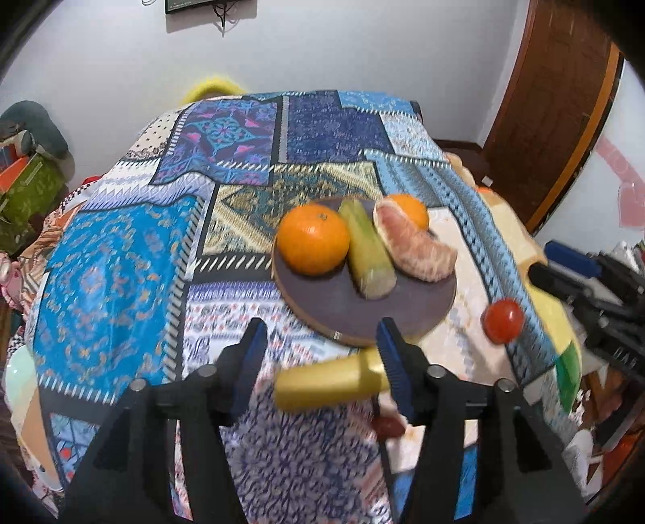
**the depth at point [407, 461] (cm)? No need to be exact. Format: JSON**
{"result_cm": 14}

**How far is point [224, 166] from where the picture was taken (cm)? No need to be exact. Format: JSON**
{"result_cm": 33}

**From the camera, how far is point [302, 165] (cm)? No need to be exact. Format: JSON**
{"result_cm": 37}

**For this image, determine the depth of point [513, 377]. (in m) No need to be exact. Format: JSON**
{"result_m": 0.19}

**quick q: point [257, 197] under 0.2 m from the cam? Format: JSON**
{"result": false}

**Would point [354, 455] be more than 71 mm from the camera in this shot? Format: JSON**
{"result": true}

